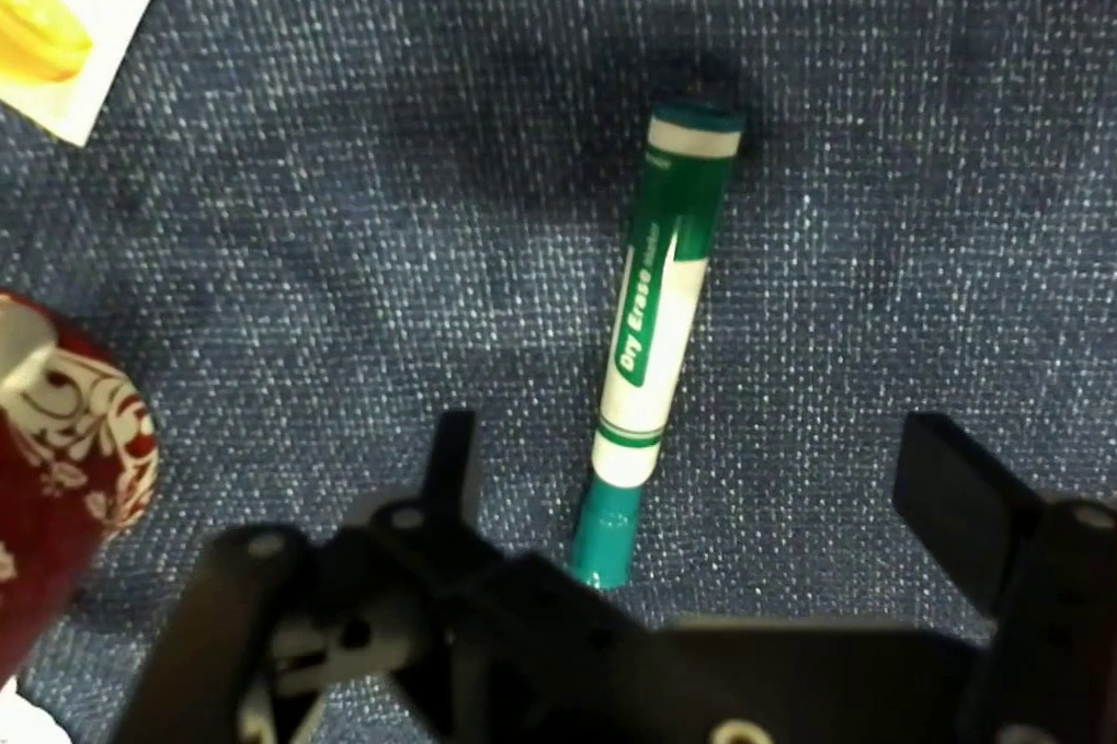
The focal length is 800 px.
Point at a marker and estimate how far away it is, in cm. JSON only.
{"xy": [696, 132], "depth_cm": 16.6}
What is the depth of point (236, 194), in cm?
18.7
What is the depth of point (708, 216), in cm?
17.6
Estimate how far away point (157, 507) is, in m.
0.230
